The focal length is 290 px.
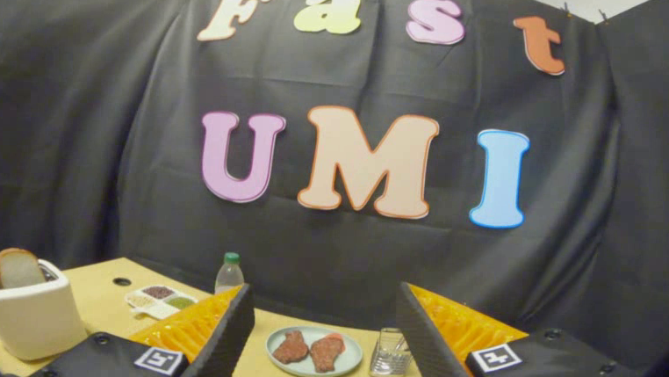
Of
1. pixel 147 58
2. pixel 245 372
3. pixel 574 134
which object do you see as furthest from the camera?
pixel 147 58

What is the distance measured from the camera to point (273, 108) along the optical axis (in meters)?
0.71

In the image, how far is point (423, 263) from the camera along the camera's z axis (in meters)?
0.64

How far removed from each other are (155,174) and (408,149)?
72.7cm

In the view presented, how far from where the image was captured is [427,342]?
94 mm

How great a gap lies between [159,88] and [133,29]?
0.31 m

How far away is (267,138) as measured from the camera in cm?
70.4

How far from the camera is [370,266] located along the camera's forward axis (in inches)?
26.08

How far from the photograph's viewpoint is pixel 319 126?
2.241ft

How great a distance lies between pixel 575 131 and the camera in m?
0.57

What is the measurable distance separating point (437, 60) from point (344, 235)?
565 mm

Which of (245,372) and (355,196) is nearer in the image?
(245,372)

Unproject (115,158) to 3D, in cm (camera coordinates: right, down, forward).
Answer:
(-71.6, -10.3, 73.8)

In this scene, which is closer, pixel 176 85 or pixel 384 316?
pixel 384 316

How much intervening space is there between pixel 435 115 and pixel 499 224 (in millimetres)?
341

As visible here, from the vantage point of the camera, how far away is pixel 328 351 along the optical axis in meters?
0.46

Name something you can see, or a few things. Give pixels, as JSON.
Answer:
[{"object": "bread slice", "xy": [19, 268]}, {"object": "toaster", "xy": [27, 311]}]

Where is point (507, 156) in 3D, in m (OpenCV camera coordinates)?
(0.425, -0.084, 0.610)
